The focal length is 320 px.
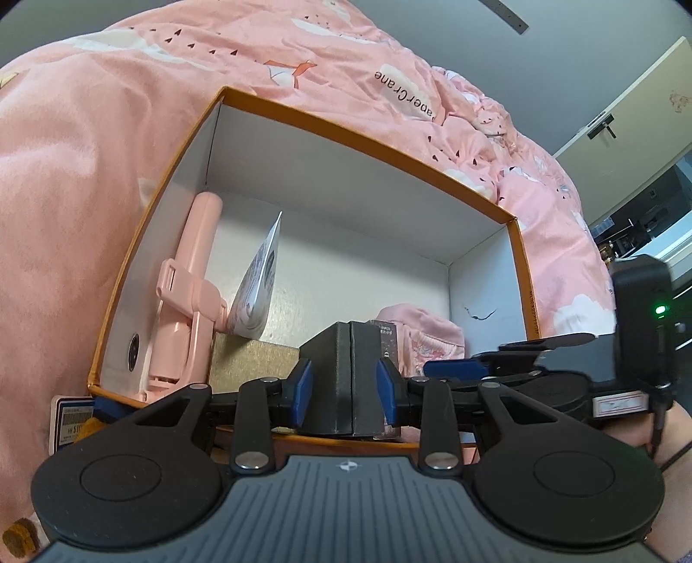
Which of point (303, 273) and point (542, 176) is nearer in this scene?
point (303, 273)

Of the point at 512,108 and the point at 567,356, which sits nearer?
the point at 567,356

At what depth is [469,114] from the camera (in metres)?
0.69

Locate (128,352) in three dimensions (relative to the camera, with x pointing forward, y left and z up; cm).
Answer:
(14.8, 12.2, -3.5)

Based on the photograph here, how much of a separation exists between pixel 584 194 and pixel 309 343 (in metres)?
2.57

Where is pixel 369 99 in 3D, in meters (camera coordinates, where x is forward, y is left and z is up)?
(0.529, -0.042, 0.355)

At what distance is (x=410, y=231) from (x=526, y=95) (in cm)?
202.8

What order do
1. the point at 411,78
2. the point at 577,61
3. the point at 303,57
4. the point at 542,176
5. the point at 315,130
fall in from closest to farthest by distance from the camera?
the point at 315,130
the point at 303,57
the point at 411,78
the point at 542,176
the point at 577,61

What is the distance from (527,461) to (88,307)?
0.702 ft

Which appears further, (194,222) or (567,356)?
(194,222)

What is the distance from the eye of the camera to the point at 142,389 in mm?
179

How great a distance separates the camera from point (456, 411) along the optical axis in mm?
91

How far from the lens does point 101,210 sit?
0.15 m

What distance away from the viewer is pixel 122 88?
0.582ft

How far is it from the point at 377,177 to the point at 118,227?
21.2cm

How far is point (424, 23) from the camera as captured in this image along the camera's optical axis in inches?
55.09

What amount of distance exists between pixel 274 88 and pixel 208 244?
266 millimetres

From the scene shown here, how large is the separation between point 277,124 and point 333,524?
0.25 metres

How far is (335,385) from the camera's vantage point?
7.37 inches

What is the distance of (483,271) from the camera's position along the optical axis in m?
0.33

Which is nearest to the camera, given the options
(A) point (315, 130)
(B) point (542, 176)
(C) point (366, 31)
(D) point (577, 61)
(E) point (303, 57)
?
(A) point (315, 130)

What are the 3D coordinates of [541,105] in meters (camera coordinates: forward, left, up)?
(1.574, -1.279, 1.204)

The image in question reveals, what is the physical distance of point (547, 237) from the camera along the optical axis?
446 millimetres
